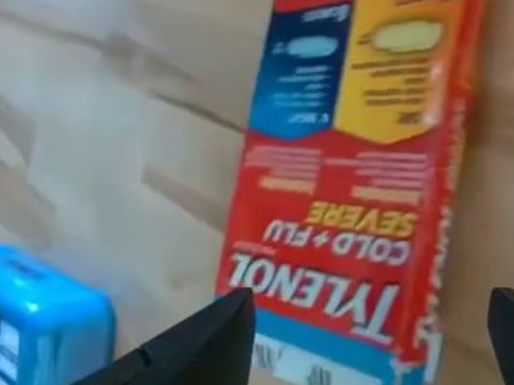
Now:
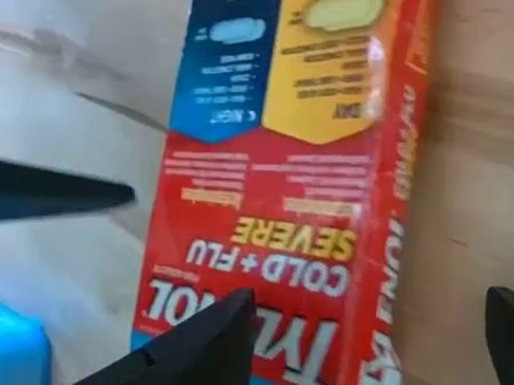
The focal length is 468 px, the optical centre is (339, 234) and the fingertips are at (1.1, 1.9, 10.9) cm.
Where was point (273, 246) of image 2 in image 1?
[343, 225]
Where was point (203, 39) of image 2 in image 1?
[280, 52]
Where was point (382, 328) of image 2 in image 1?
[434, 291]
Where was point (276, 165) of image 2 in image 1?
[346, 160]
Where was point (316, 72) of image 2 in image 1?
[382, 85]
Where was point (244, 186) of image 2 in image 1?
[317, 176]
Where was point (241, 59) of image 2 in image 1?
[315, 71]
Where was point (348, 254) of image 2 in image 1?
[409, 231]
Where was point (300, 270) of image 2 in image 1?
[367, 245]
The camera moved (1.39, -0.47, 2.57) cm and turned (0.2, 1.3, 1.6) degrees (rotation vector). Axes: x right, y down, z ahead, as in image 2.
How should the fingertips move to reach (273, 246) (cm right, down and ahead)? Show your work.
Match in image 1: (343, 225)
Lens distortion: small
With the camera's turn undone = (343, 225) rotated by (-0.2, -1.3, -1.6) degrees = (332, 227)
Disparity in x = 332 - 273 = 59 px
Pixels from centre = 332 - 339 = -7 px
Depth = (focal length * move right - pixels from centre * move ahead) / disparity = (468 * 1.39 - (-7) * 2.57) / 59 = (650.52 - (-17.99)) / 59 = 668.51 / 59 = 11.3 cm
Right of the camera = (x - centre x) * depth / focal length = (273 - 339) * 11.3 / 468 = -1.6 cm
Down from the camera = (y - centre y) * depth / focal length = (246 - 234) * 11.3 / 468 = 0.3 cm
From the fingertips = (right, down, depth) - fingertips = (-1.6, 0.3, 11.3) - (1.1, 1.9, 10.9) = (-2.7, -1.6, 0.4) cm
Between the fingers? maybe
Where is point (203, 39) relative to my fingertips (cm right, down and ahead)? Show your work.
Match in image 1: (280, 52)
Lens distortion: small
With the camera's turn undone = (280, 52) rotated by (-0.2, -1.3, -1.6) degrees = (264, 55)
Disparity in x = 264 - 203 = 61 px
Pixels from centre = 264 - 339 = -75 px
Depth = (focal length * move right - pixels from centre * move ahead) / disparity = (468 * 1.39 - (-75) * 2.57) / 61 = (650.52 - (-192.75)) / 61 = 843.27 / 61 = 13.8 cm
Right of the camera = (x - centre x) * depth / focal length = (203 - 339) * 13.8 / 468 = -4.0 cm
Down from the camera = (y - centre y) * depth / focal length = (39 - 234) * 13.8 / 468 = -5.8 cm
From the fingertips = (right, down, depth) - fingertips = (-4.0, -5.8, 13.8) - (1.1, 1.9, 10.9) = (-5.1, -7.7, 2.9) cm
Between the fingers? no
